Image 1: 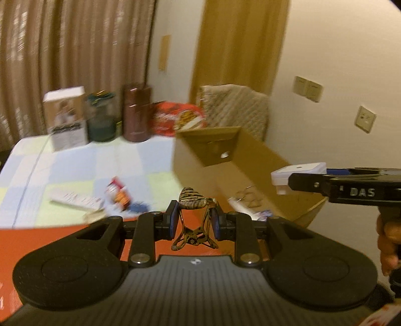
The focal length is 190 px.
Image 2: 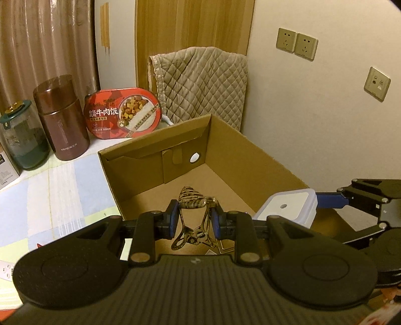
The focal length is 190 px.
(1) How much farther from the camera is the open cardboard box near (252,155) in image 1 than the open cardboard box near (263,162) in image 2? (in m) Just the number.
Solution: 0.246
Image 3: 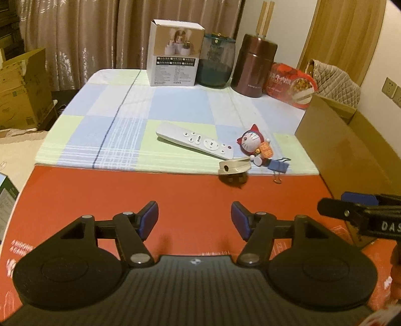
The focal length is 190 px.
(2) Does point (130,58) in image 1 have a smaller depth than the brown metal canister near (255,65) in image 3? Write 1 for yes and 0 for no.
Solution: 0
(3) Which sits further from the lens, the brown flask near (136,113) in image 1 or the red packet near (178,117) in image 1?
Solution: red packet
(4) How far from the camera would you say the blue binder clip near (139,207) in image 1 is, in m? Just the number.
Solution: 0.390
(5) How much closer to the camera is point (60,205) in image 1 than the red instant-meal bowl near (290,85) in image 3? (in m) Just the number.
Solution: 0.207
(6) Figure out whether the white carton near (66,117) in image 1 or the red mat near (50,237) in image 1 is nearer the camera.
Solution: red mat
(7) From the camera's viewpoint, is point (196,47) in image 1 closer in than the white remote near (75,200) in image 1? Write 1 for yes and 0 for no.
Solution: 0
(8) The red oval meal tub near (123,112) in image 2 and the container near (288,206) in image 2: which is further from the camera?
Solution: red oval meal tub
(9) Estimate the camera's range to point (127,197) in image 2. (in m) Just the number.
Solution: 0.335
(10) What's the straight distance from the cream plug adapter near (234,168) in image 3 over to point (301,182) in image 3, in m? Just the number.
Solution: 0.167
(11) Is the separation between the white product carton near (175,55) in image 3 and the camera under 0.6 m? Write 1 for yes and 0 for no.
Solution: 1
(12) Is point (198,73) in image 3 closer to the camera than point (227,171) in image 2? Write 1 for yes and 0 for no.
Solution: 0
